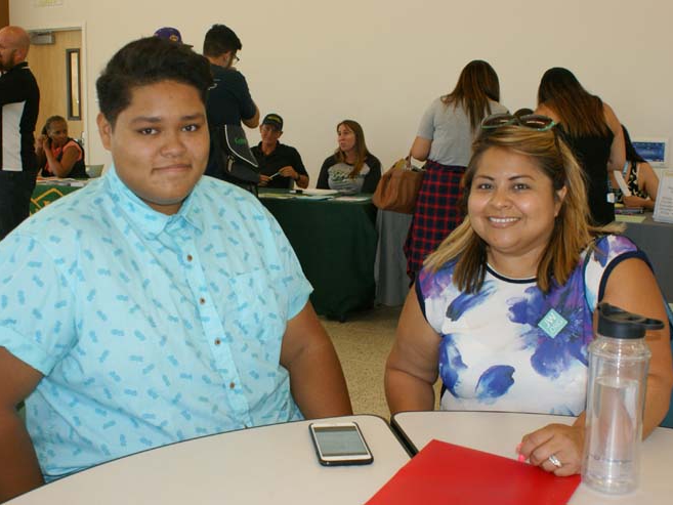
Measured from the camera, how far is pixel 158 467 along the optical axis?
3.20 feet

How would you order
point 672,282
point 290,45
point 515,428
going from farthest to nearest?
1. point 290,45
2. point 672,282
3. point 515,428

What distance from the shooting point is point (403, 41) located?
582 cm

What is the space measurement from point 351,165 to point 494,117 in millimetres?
3823

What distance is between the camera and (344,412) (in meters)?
1.54

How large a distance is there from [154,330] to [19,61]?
3311 millimetres

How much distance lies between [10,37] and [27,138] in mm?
565

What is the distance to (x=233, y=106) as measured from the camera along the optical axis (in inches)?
143

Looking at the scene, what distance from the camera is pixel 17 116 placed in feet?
12.9

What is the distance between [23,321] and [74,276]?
11cm

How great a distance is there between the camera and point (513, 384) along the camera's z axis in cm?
141

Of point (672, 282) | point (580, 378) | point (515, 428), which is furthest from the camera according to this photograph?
point (672, 282)

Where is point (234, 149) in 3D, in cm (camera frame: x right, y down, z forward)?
(-53, -54, 361)

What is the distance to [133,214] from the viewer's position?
129 centimetres

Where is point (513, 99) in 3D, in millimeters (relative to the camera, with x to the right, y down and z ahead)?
(1389, -1197, 5460)

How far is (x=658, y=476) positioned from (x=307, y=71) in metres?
5.69

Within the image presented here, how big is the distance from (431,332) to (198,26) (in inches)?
234

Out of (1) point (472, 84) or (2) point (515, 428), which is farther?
(1) point (472, 84)

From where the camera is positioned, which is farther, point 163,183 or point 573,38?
point 573,38

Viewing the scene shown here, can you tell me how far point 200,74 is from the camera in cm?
135

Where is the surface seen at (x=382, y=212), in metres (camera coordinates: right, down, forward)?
(0.28, -0.24, 4.25)

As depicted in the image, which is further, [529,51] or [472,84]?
[529,51]

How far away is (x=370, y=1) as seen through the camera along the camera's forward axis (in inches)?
232
